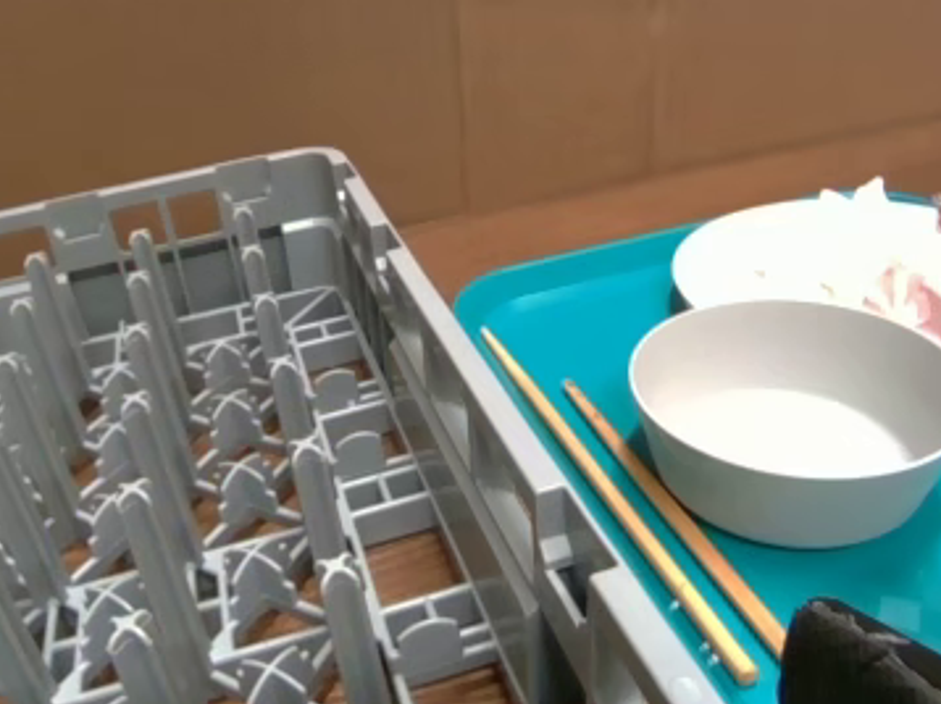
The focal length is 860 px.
**Can you tell me the distance from the gripper's fingers to the white bowl near (805, 403)?**
~32.7 cm

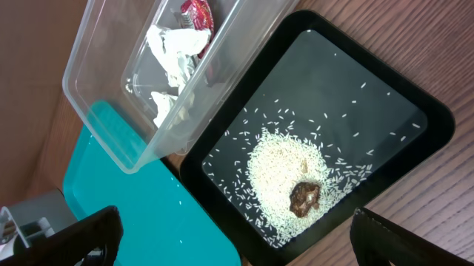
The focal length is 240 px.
**Can you tell me the distance from the gripper's fingers to the black tray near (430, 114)?**
~23.8 cm

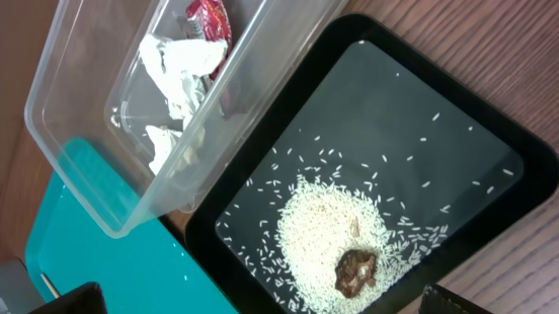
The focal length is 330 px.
**Can you tell me the distance from the gripper's fingers to the black tray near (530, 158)?**
~23.9 cm

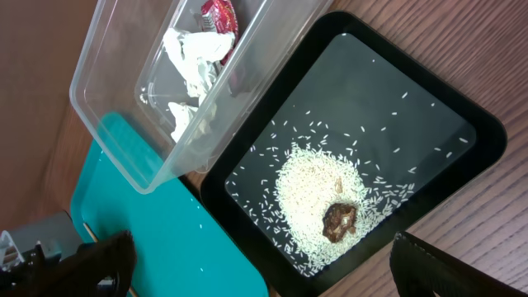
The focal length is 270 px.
**Can you tell me the distance from the gripper's fingers to the black tray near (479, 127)?**
~23.9 cm

